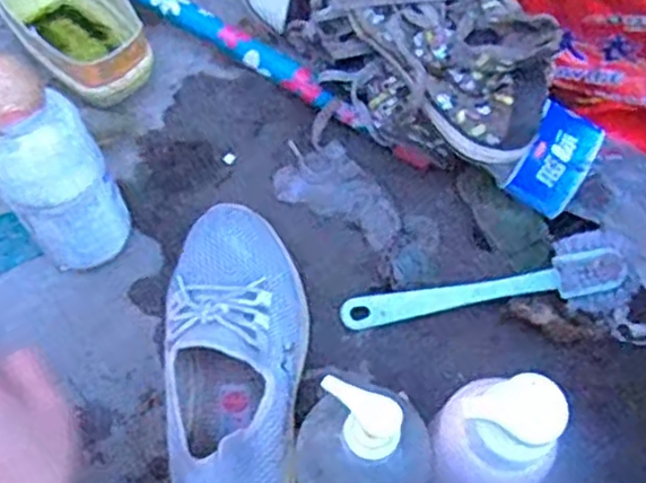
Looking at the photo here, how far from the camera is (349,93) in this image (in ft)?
1.98

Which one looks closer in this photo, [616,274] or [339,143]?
[616,274]

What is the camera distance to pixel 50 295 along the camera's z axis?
572 millimetres

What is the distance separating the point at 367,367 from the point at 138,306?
0.17m

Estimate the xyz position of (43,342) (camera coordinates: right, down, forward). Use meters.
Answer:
(-0.198, 0.072, 0.553)

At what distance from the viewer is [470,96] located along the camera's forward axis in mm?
518

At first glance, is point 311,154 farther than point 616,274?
Yes

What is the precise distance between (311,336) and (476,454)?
0.536 feet

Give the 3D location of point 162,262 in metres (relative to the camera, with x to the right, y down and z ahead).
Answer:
(-0.121, 0.016, 0.588)

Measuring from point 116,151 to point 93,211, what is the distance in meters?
0.12

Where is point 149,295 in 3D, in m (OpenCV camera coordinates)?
(-0.128, 0.040, 0.576)

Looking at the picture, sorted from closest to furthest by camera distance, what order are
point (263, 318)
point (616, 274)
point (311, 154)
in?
point (263, 318) → point (616, 274) → point (311, 154)

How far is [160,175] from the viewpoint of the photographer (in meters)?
0.62

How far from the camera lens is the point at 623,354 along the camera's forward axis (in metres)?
0.56

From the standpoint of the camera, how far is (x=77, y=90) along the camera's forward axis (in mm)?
617

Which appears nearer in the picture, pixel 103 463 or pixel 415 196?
pixel 103 463

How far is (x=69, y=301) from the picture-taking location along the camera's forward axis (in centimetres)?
57.1

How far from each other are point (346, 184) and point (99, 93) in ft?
0.67

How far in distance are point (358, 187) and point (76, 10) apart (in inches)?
11.81

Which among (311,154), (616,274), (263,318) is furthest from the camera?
(311,154)

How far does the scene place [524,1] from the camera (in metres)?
0.63

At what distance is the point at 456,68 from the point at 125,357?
0.30m

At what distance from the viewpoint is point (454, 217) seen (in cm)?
59.9
